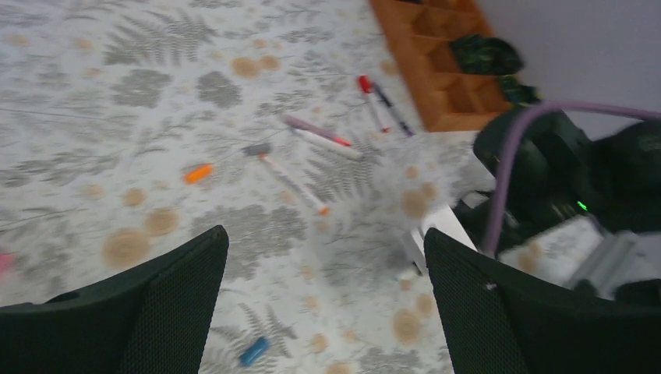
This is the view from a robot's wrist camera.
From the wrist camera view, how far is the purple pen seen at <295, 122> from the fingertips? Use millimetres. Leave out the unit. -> 337
